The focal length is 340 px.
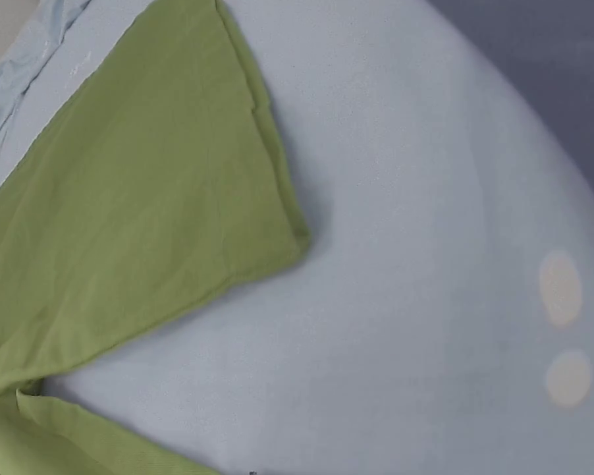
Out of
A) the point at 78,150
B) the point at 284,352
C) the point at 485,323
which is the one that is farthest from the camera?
the point at 78,150

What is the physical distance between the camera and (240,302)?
0.107m

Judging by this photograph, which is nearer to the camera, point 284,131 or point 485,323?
point 485,323

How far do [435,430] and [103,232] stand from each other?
162 millimetres

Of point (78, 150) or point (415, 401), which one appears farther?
point (78, 150)

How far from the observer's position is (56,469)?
0.335 feet

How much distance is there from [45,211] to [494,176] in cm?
25.6

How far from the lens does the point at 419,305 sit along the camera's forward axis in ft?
0.266

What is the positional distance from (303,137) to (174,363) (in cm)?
9.1

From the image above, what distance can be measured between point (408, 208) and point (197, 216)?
2.68 inches

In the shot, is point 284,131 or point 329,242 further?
point 284,131

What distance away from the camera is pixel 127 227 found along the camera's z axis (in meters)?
0.140

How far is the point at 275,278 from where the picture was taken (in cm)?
10.4

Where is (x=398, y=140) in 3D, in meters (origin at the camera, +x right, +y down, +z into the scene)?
(0.029, -0.028, 0.100)

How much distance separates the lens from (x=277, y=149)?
11.5 cm

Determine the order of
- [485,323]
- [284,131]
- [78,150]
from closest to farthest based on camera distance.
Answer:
[485,323], [284,131], [78,150]

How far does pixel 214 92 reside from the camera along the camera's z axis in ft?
0.494

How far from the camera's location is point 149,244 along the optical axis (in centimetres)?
12.1

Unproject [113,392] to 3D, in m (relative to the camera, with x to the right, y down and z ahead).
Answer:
(-0.077, 0.064, 0.121)

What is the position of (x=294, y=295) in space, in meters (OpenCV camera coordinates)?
(-0.001, 0.017, 0.099)

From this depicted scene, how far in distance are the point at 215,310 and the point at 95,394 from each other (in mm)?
79

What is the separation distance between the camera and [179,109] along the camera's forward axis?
0.163 meters

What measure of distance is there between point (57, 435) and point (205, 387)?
9.9cm
